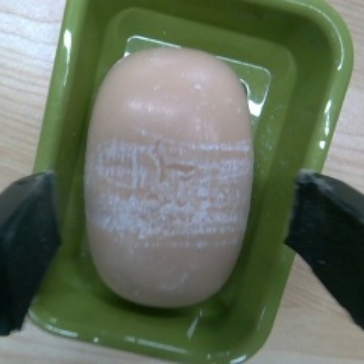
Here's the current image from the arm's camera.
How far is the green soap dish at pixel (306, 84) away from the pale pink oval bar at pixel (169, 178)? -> Roughly 2.7 in
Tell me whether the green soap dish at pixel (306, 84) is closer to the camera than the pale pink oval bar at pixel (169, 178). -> Nope
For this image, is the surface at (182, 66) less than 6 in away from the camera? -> Yep
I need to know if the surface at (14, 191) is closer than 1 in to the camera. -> Nope
